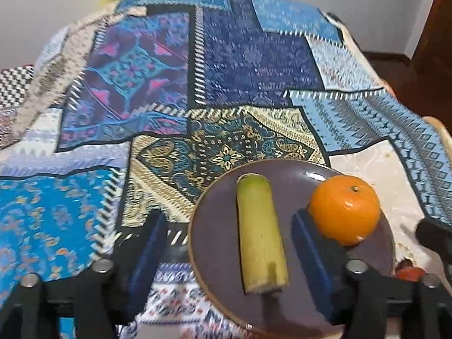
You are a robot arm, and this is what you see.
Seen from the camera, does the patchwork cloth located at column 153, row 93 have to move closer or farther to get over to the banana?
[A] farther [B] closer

[B]

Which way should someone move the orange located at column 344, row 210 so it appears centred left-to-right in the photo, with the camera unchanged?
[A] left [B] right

[A]

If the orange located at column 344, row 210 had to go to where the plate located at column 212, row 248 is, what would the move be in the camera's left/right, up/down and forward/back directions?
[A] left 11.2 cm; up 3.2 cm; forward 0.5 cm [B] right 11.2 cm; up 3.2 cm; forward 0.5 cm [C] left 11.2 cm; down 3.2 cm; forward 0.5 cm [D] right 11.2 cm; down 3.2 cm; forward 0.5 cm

[C]

